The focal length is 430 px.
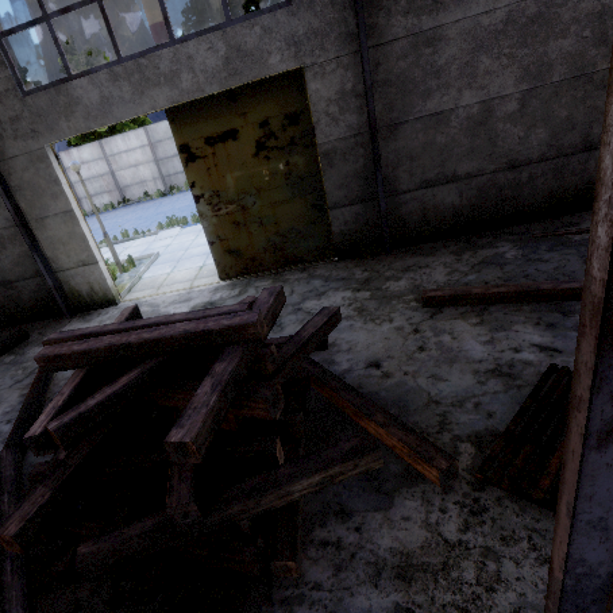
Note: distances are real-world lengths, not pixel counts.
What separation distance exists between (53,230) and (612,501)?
432 inches

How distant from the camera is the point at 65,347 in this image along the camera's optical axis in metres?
4.49

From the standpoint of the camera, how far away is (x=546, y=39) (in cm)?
825

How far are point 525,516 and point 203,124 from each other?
8.53 m

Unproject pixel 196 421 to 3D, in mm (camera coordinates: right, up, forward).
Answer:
(-848, -887, 3163)

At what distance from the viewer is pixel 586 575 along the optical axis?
221cm

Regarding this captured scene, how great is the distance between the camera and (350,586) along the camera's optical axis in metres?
3.54

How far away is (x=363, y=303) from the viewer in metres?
8.02

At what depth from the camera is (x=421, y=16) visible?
8.06 meters

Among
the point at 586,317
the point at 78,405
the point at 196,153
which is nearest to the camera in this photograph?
the point at 586,317

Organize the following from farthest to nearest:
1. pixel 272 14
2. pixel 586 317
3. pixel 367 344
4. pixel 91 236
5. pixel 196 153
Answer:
1. pixel 91 236
2. pixel 196 153
3. pixel 272 14
4. pixel 367 344
5. pixel 586 317

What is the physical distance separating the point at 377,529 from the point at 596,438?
2.72 m

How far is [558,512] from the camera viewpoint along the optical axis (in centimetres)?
212

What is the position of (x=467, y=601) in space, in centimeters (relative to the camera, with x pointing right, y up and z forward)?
(123, -228, 333)

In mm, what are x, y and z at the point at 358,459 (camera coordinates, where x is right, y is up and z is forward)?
(424, -1311, 3652)

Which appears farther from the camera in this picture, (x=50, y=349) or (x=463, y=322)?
(x=463, y=322)

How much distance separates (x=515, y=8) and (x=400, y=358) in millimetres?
6274

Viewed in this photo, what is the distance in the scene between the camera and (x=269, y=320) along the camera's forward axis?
4722 mm

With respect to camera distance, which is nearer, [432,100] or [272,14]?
[272,14]

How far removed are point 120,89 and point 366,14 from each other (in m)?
4.73

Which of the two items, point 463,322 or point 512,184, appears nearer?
point 463,322

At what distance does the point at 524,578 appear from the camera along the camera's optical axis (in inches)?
135

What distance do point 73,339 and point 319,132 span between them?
6282 millimetres
